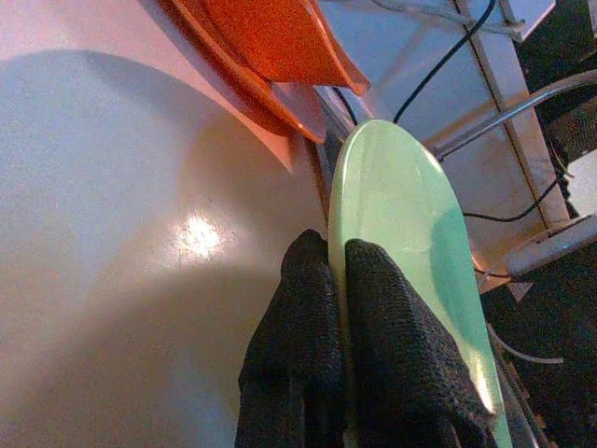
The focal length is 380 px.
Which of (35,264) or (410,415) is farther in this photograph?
(35,264)

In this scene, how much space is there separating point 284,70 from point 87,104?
170 millimetres

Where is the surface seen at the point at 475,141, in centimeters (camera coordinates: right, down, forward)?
(29.2, -14.7, 63.4)

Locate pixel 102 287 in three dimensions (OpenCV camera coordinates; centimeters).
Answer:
(-5.3, 1.6, 9.9)

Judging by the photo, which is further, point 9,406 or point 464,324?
point 464,324

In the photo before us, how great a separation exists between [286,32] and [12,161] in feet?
0.585

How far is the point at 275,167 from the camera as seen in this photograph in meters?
0.238

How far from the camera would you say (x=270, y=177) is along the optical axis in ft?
0.730

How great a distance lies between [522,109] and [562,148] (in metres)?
0.199

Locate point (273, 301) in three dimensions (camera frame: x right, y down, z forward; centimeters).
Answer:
(-0.5, 1.4, 7.2)

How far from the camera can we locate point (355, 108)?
55.5 cm

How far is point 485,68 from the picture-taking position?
53.5 cm

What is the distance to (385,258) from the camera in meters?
0.079

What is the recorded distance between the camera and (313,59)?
0.239 meters

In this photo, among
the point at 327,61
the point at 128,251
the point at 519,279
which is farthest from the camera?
the point at 519,279

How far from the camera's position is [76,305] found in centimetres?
9.1

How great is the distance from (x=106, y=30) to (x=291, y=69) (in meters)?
0.134

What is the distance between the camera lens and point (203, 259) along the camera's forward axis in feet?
0.452

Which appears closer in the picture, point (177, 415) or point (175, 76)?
point (177, 415)

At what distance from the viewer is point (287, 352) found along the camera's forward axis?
0.201 feet

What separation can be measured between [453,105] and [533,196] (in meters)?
0.290

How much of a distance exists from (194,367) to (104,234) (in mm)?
46

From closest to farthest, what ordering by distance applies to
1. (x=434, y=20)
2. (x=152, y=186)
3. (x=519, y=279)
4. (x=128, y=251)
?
(x=128, y=251) → (x=152, y=186) → (x=434, y=20) → (x=519, y=279)
